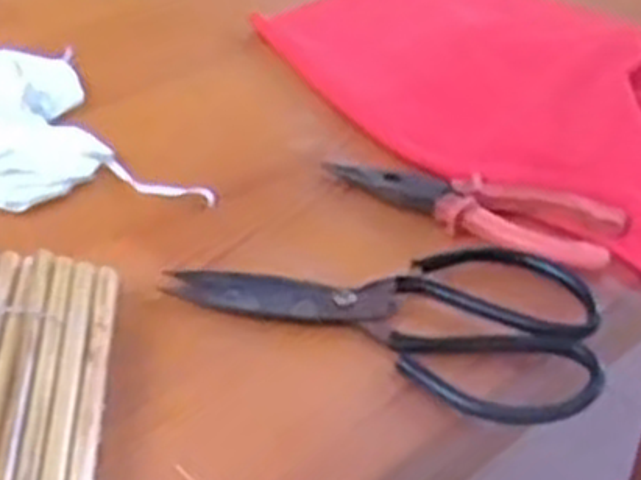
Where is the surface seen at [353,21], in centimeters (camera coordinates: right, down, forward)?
(2.0, -13.8, 75.3)

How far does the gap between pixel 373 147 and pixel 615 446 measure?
0.50 metres

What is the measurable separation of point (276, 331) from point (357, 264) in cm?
6.1

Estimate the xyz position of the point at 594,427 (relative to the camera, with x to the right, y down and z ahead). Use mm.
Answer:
(239, 165, 1048)

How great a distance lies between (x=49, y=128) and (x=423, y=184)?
19.8 cm

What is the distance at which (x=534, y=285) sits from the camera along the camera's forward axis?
57.7 cm

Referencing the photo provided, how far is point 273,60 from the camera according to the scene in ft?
2.34

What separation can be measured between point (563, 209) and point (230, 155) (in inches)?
6.95

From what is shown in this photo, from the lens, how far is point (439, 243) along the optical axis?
1.956 ft

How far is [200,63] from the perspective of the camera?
0.70 metres

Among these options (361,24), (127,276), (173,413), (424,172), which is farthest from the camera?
(361,24)

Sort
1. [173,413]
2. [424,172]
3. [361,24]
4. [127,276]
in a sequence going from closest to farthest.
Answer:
[173,413] → [127,276] → [424,172] → [361,24]

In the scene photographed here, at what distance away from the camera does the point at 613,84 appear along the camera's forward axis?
25.25 inches

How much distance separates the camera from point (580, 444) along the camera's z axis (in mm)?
1038

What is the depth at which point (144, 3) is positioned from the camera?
74.4 cm

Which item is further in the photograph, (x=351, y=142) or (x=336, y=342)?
(x=351, y=142)

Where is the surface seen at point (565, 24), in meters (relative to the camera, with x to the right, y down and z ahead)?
(0.145, -0.128, 0.724)

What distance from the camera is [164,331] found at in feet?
1.74

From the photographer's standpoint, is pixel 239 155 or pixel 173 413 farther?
pixel 239 155

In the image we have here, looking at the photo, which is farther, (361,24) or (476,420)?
(361,24)

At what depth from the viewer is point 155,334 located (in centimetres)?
52.8

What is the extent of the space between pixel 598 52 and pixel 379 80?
0.12 m

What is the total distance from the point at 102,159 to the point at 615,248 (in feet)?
0.87
